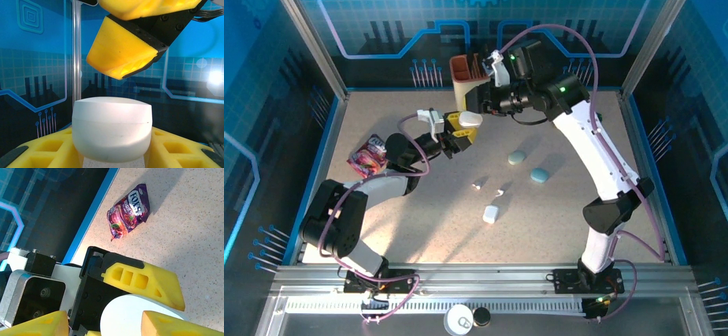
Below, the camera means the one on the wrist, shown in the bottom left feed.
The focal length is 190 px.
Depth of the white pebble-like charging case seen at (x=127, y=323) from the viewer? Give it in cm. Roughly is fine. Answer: 12 cm
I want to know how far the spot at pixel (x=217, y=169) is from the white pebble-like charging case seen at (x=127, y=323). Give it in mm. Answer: 484 mm
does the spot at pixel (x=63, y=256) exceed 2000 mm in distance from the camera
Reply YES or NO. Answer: NO
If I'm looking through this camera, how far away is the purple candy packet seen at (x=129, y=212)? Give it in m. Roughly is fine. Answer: 0.55 m
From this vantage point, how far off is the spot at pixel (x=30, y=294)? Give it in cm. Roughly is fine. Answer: 14 cm
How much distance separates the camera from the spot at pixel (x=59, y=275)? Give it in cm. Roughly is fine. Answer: 18 cm
